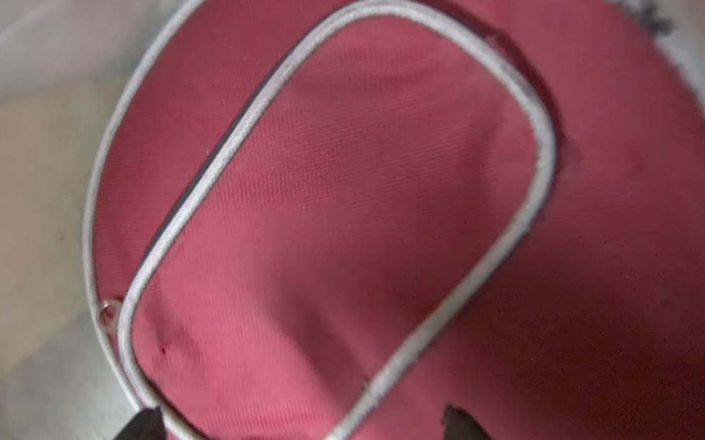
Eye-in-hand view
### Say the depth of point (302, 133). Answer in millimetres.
From where the picture was taken, point (302, 133) is about 133 mm away.

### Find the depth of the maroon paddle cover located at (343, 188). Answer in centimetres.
Looking through the camera, the maroon paddle cover located at (343, 188) is about 13.2 cm away.

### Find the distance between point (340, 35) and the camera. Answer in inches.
The camera sees point (340, 35) at a depth of 5.0 in.

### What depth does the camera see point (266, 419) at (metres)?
Point (266, 419) lies at roughly 0.142 m from the camera.

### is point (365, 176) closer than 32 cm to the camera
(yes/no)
Yes

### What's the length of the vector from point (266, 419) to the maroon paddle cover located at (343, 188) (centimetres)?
distance from point (266, 419) to the maroon paddle cover located at (343, 188) is roughly 7.6 cm

